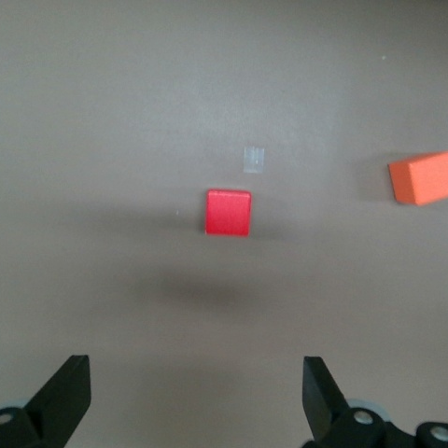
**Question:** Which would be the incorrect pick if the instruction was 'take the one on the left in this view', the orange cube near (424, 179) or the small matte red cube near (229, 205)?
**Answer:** the orange cube

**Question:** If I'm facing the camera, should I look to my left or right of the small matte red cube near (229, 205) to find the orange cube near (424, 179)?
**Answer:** left

